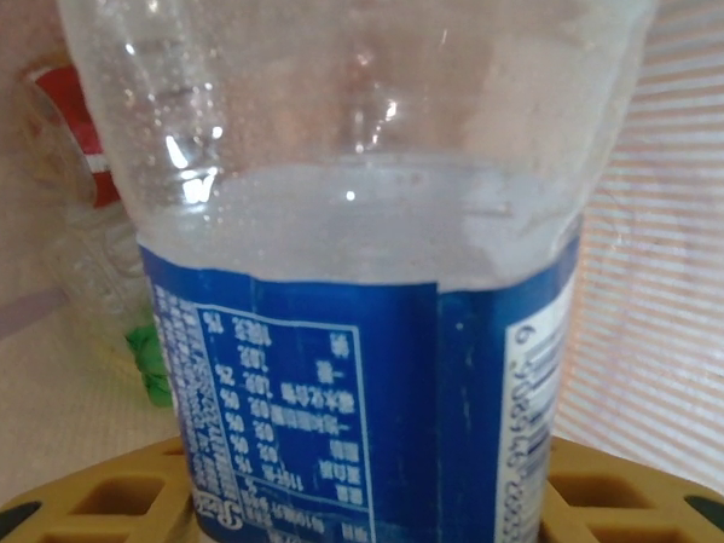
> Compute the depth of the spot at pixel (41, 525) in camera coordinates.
5.9 cm
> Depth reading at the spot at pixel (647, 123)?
15.4 cm
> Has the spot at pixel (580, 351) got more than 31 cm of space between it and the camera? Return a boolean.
false
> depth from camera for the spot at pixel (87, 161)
20.3 cm
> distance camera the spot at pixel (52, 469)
18.0 cm
